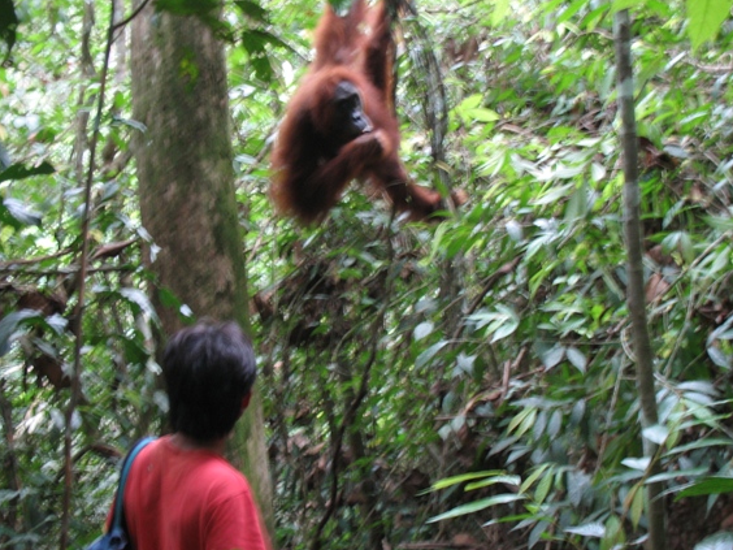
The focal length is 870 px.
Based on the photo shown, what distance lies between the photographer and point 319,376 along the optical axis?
10.9 feet

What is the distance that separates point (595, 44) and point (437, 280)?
92 centimetres

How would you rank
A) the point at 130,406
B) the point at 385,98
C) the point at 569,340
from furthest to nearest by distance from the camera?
the point at 385,98, the point at 130,406, the point at 569,340

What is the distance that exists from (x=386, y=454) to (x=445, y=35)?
70.9 inches

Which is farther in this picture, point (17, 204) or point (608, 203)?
point (608, 203)

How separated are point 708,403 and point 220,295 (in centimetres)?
131

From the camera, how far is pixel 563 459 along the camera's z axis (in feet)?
6.85

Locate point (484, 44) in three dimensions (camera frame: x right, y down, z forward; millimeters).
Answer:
(486, -949, 3576)

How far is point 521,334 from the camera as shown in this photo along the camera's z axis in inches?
94.0

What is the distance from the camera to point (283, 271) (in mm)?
3541

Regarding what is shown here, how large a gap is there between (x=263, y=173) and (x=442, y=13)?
1.07m

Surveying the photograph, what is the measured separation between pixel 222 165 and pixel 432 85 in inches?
30.0

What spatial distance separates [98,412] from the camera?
8.73ft

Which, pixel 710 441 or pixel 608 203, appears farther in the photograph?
pixel 608 203

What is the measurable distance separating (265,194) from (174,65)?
1591 millimetres

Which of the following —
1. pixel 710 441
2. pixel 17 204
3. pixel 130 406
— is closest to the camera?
pixel 710 441

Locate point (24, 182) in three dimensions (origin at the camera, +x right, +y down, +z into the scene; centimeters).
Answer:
(-133, -36, 345)

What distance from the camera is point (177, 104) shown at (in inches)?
92.8

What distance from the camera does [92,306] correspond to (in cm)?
281

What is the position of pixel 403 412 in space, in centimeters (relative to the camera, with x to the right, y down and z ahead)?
(13, 48, 303)

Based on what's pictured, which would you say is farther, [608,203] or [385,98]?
[385,98]

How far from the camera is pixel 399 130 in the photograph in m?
3.70

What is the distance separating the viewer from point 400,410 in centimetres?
303
